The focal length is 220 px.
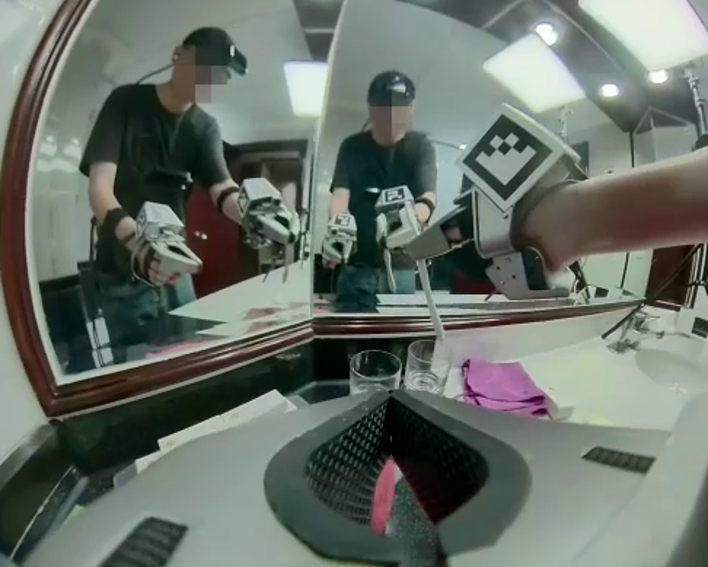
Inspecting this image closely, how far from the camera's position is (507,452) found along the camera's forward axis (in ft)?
0.15

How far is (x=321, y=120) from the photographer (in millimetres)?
307

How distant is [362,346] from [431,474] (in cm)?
32.5

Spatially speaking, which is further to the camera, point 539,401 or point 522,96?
point 522,96

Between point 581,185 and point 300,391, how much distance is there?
1.535ft

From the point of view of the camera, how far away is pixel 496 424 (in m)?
0.06

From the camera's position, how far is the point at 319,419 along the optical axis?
82 mm

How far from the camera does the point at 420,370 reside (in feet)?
1.08

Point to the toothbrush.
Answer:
(431,308)

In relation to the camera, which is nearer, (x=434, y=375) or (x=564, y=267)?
(x=564, y=267)

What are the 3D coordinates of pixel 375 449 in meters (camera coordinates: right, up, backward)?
(0.007, -0.077, -0.088)

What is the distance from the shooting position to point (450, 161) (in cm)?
173.9

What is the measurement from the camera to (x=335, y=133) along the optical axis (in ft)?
5.11

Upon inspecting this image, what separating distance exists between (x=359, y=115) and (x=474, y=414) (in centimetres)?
202.7

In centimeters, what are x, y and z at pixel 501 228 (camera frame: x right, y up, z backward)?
(11.2, 4.3, -14.2)

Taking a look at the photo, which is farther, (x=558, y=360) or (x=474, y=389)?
(x=558, y=360)

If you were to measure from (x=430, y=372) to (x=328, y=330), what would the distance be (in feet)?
0.61

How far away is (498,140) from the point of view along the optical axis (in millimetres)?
125
